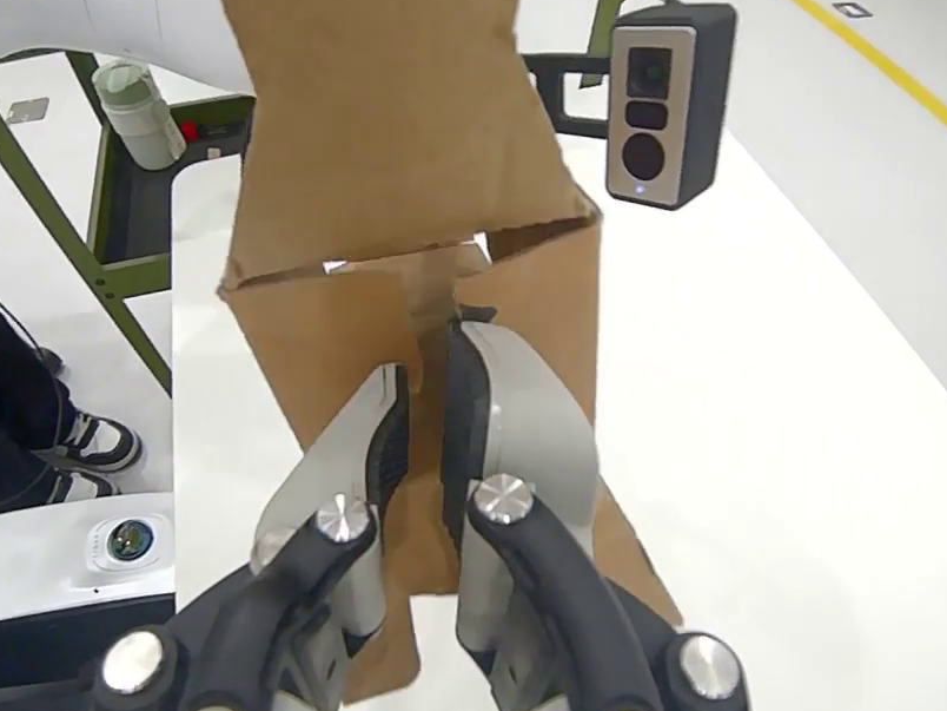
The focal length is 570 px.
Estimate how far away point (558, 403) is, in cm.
9.8
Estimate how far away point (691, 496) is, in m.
0.39
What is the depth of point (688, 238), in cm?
51.5
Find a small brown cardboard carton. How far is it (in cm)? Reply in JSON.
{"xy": [409, 186], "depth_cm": 10.8}
